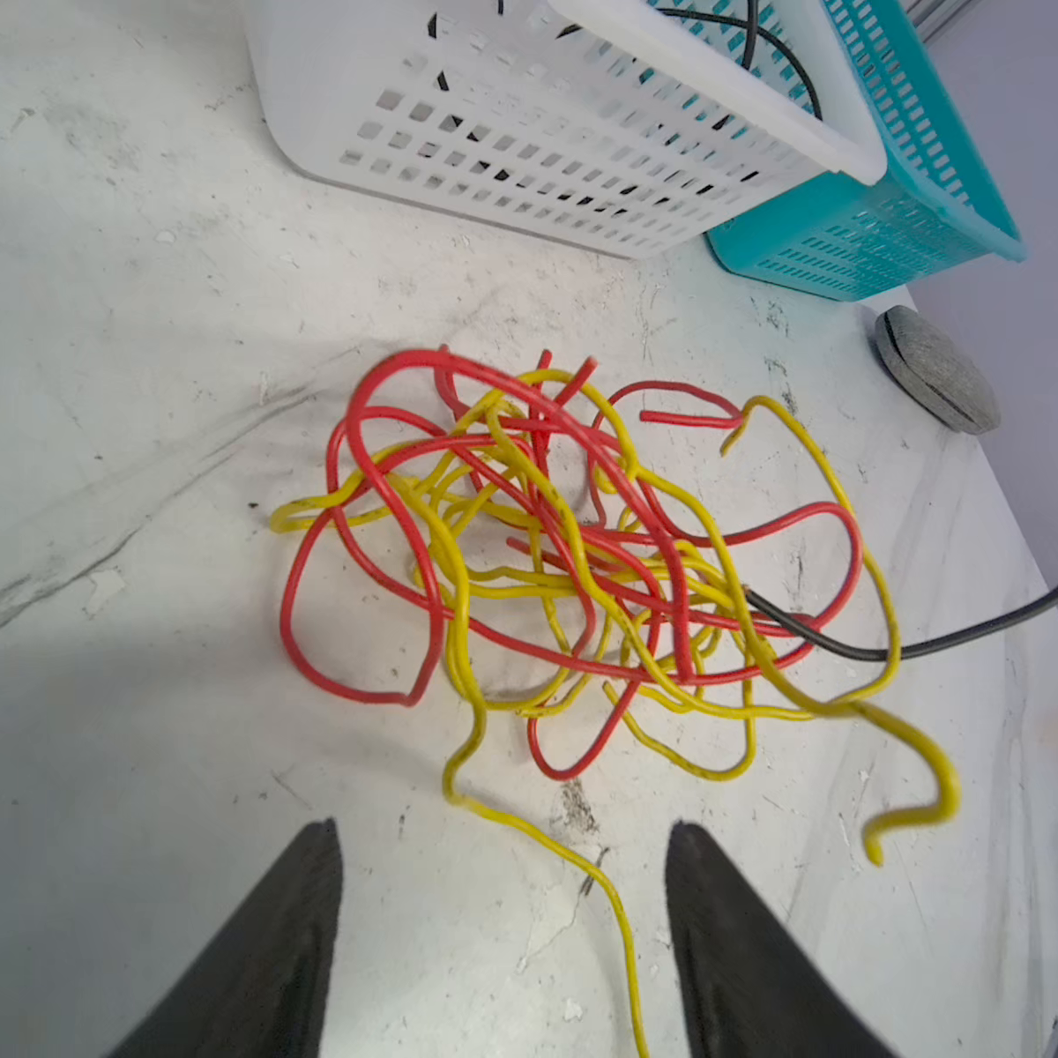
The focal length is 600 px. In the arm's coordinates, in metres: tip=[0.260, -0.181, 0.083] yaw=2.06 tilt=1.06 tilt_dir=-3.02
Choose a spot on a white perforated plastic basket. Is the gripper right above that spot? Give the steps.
White perforated plastic basket: pixel (606, 137)
Where the gripper would land: (356, 866)
Gap right in the image ≈ 0.036 m
Gap up in the image ≈ 0.201 m
Image right, in the arm's axes = (cos(yaw), sin(yaw)) = (cos(2.06), sin(2.06)) = (-0.470, 0.883)
Image up, in the arm's axes = (-sin(yaw), cos(yaw)) = (-0.883, -0.470)
Move = gap right × image right + gap up × image up = 0.036 × (-0.470, 0.883) + 0.201 × (-0.883, -0.470) = (-0.194, -0.063) m
New position = tip + move = (0.260, -0.181) + (-0.194, -0.063) = (0.066, -0.244) m
Length of the move = √((-0.194)² + (-0.063)²) = 0.204 m
Lined up (within 0.02 m)? 0.204 ≥ 0.02, so no
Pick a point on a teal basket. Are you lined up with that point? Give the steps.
Teal basket: pixel (840, 240)
Where the gripper would land: (356, 866)
Gap right in the image ≈ 0.230 m
Gap up in the image ≈ 0.294 m
Image right, in the arm's axes = (cos(yaw), sin(yaw)) = (cos(2.06), sin(2.06)) = (-0.470, 0.883)
Image up, in the arm's axes = (-sin(yaw), cos(yaw)) = (-0.883, -0.470)
Move = gap right × image right + gap up × image up = 0.230 × (-0.470, 0.883) + 0.294 × (-0.883, -0.470) = (-0.368, 0.065) m
New position = tip + move = (0.260, -0.181) + (-0.368, 0.065) = (-0.108, -0.116) m
Length of the move = √((-0.368)² + 0.065²) = 0.374 m
Lined up (within 0.02 m)? 0.374 ≥ 0.02, so no
